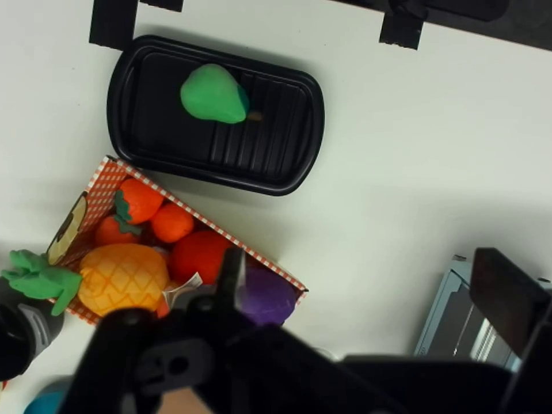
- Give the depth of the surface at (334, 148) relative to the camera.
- about 54.9 cm
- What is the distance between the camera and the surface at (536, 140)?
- about 56.1 cm
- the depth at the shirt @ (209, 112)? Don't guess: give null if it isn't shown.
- null
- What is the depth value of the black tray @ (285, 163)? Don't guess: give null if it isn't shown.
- about 53.6 cm
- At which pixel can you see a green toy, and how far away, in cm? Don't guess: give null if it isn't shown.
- (213, 94), 47.3 cm
